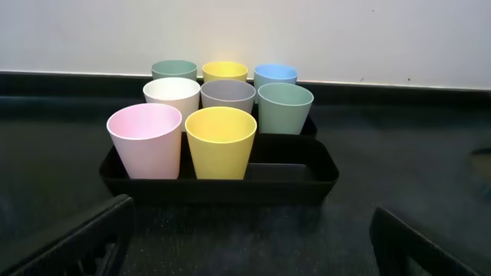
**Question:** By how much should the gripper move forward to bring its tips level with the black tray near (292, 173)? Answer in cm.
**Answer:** 21.6cm

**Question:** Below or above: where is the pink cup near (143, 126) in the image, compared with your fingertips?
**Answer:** above

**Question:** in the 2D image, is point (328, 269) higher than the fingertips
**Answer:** no

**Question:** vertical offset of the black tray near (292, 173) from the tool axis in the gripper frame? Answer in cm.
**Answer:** down by 12.0cm

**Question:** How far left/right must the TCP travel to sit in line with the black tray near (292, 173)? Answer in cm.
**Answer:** right by 5.8cm

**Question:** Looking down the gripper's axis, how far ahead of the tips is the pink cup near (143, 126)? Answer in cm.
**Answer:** 18.8cm

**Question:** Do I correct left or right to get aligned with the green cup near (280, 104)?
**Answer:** right

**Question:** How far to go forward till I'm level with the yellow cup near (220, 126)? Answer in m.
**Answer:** 0.197m

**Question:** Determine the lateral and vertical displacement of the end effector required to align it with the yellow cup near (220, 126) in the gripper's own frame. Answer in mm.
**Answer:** left by 36mm / down by 44mm

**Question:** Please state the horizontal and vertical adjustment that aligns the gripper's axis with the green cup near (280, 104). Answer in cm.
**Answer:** right by 3.7cm / down by 3.2cm

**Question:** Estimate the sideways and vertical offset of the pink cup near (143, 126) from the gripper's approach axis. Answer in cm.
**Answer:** left by 12.5cm / down by 4.2cm

